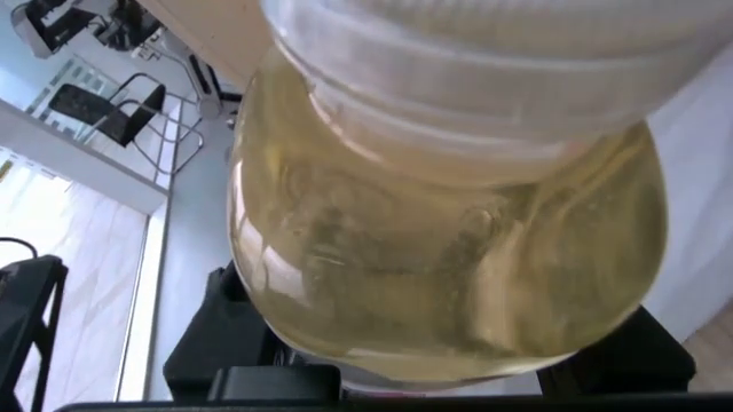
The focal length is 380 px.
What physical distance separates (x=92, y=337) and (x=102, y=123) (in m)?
1.35

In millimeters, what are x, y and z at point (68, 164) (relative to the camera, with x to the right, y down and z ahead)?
(-1846, -252, 2303)

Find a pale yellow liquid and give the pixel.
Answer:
(446, 263)

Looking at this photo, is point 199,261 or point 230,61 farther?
point 199,261

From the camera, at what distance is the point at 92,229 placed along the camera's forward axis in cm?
278.2

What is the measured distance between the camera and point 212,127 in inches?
103.55

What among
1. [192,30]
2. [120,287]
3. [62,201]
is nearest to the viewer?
[192,30]

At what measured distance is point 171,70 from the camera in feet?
8.84

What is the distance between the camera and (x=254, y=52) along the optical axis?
1.860 ft

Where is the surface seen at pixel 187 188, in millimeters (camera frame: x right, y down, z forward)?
(-1132, -105, 2371)

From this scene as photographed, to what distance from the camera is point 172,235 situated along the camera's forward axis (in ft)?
7.04

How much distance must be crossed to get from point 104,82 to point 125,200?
1.00 m

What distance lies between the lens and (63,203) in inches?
123.08

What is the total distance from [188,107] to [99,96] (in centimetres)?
59.8

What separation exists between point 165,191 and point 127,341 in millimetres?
1040

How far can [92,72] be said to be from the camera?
9.014 ft

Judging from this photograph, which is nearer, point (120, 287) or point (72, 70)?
point (120, 287)

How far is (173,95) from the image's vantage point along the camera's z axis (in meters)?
2.81
